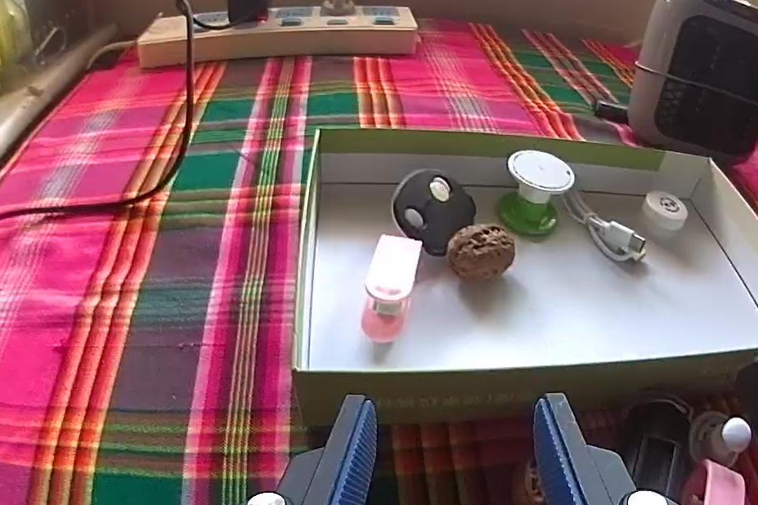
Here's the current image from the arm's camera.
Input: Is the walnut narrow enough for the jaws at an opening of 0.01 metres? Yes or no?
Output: no
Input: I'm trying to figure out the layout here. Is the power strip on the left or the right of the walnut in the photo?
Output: left
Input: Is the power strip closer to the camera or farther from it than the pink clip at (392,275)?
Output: farther
